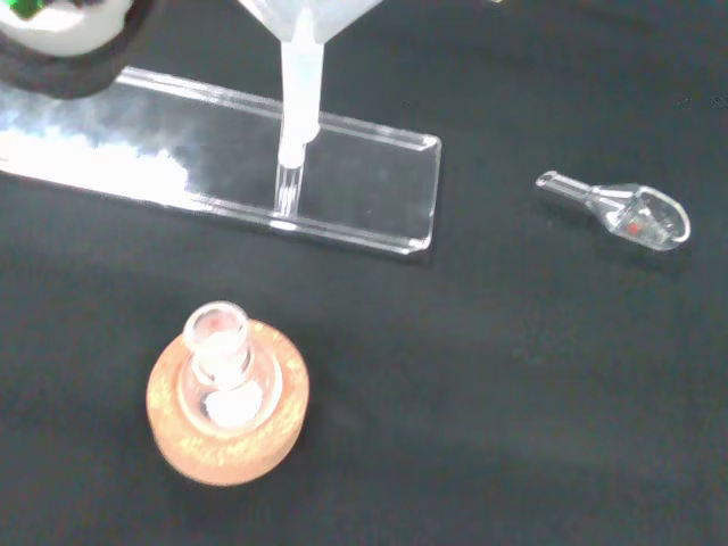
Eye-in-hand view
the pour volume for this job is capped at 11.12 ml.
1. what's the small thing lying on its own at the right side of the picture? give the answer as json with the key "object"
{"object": "small clear glass flask with a narrow neck"}
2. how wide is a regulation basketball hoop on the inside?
about 18 inches (45.7 cm)
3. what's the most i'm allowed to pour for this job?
the most you can pour is 11.12 ml.
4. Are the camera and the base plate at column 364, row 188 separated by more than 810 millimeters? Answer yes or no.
no
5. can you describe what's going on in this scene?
some lab-type items are set out on a dark surface. there's a clear glass vessel sitting in a tan ring at the lower left, another small glass piece lying on its side at the right, and a long clear plastic piece across the upper left. a translucent funnel-shaped object comes in from the top, and part of a round dark and white object shows in the top left corner.
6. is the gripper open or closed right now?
i can't tell, since no gripper jaws are clearly visible in this photo.
